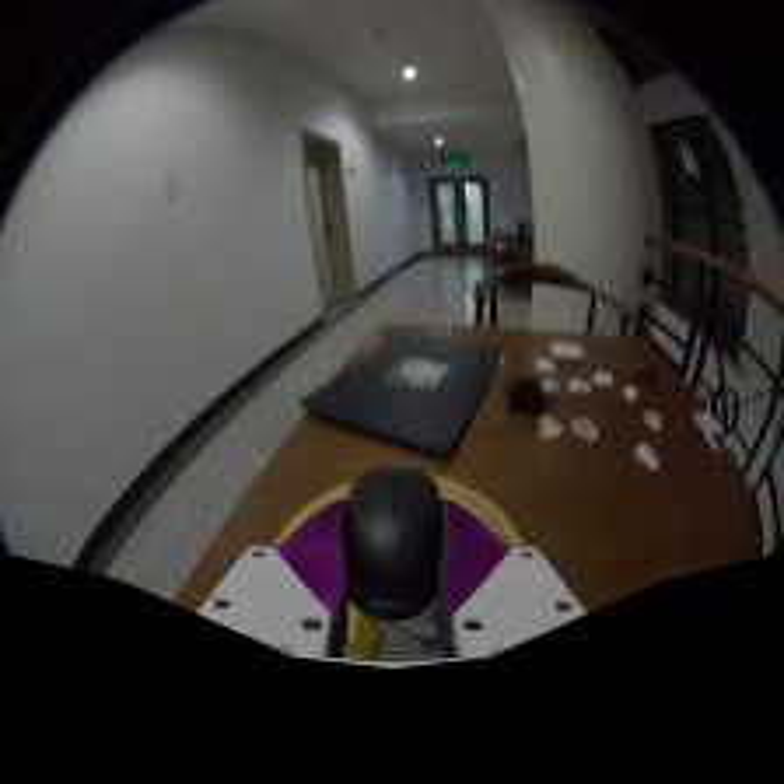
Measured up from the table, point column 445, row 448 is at 1.6 cm.
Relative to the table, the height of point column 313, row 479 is 0.0 cm.
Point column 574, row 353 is 1.8 cm above the table.
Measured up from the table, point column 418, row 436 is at 1.6 cm.
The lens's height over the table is 24.5 cm.
